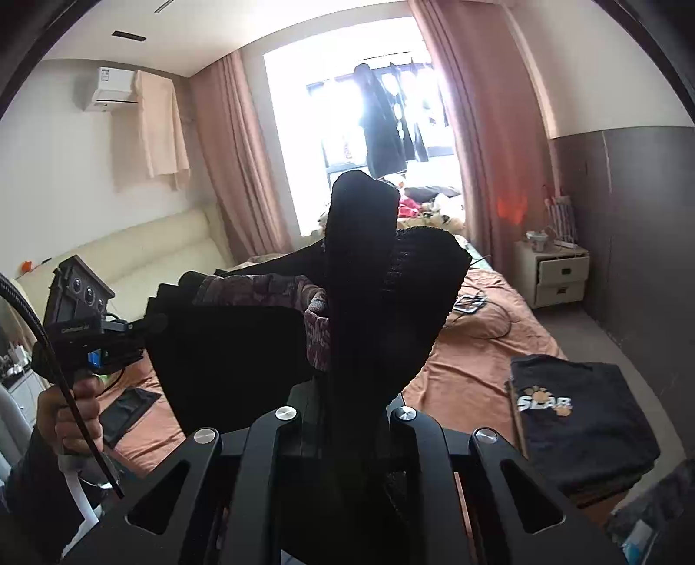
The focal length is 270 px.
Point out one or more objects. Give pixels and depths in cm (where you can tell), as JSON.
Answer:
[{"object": "pale sofa", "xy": [130, 247], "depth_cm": 120.8}, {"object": "cream nightstand", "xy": [560, 273], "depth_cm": 131.4}, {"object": "black knit garment", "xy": [226, 348]}, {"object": "cloth", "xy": [365, 260], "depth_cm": 7.0}]

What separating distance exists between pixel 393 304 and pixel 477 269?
3.293 feet

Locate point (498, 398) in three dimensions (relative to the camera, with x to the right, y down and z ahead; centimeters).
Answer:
(28.2, 18.9, 43.4)

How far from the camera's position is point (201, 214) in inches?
72.77

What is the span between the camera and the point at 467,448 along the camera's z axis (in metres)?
0.065

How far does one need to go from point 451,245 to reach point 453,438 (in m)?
0.057

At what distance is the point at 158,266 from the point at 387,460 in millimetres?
1800

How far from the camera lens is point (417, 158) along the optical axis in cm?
208.7

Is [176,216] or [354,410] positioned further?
[176,216]

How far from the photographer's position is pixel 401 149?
2084 mm

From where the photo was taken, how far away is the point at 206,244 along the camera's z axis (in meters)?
1.909

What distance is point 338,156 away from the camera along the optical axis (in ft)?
7.531

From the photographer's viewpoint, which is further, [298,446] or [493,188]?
[493,188]

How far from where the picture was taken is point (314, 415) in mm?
85

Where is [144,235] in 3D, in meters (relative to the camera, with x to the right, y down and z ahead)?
(-1.226, -0.372, 1.316)

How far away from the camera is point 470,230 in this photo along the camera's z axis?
1666 mm

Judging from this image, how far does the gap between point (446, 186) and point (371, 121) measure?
85.3 centimetres
